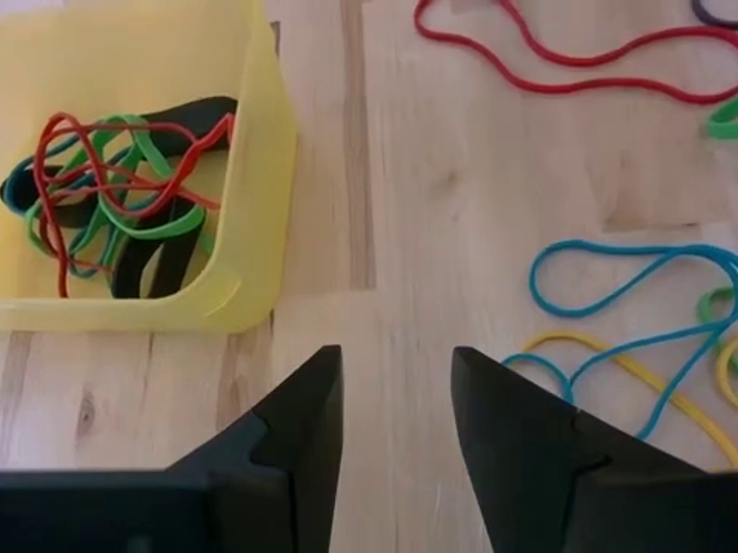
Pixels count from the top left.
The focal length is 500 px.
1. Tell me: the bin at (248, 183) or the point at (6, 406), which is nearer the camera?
the bin at (248, 183)
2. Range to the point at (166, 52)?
20.9 centimetres
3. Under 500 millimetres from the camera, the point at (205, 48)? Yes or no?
yes
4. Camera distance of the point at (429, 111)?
22.3 centimetres
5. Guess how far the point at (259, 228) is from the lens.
17.8 centimetres
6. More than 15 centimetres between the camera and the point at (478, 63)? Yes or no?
yes
